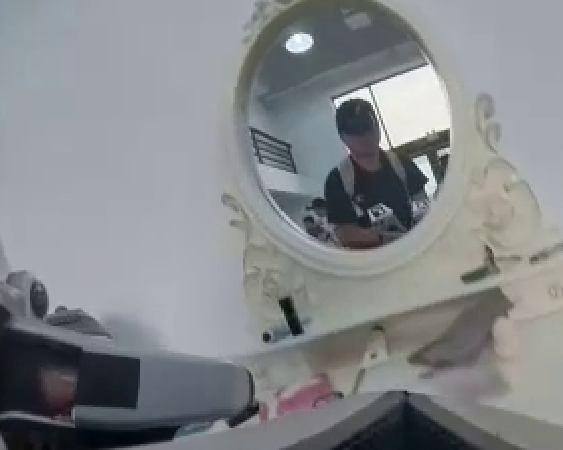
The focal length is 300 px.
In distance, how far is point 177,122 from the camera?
793 mm

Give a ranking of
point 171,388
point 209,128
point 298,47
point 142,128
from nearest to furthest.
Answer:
point 171,388 < point 298,47 < point 209,128 < point 142,128

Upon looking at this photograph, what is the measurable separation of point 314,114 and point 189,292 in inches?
20.52

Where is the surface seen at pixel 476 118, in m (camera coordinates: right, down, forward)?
(0.357, -0.218, 0.492)

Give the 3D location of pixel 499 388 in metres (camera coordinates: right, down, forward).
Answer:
(0.236, 0.192, 0.260)

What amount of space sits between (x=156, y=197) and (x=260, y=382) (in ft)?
1.71

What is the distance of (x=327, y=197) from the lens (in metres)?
0.65

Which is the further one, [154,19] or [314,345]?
[154,19]

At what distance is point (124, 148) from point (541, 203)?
1.04 metres

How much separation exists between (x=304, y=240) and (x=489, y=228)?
1.255 feet

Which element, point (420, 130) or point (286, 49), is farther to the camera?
point (286, 49)

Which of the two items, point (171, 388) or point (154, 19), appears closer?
point (171, 388)

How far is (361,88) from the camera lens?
0.61 meters

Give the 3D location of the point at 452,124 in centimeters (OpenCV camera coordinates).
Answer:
(31.5, -20.4, 51.6)

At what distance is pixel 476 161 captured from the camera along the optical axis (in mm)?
498

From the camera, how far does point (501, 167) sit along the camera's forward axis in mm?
475

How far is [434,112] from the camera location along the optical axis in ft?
1.78

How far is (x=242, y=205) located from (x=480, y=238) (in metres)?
0.52

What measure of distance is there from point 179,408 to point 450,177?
571 mm

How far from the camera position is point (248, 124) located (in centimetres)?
72.1

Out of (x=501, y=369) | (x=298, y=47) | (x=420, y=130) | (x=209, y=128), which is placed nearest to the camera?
(x=501, y=369)

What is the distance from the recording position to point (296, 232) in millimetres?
677

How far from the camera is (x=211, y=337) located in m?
0.78
